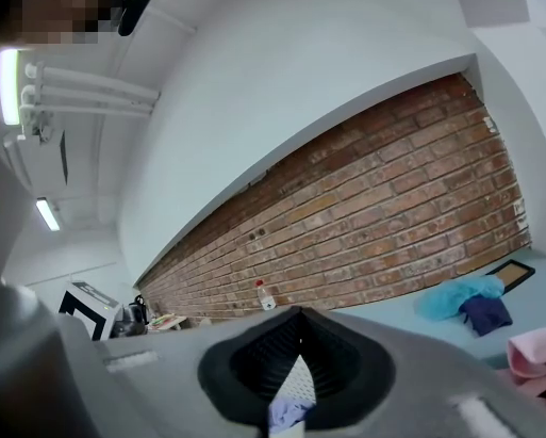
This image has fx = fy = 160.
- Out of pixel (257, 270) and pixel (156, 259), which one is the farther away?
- Pixel (156, 259).
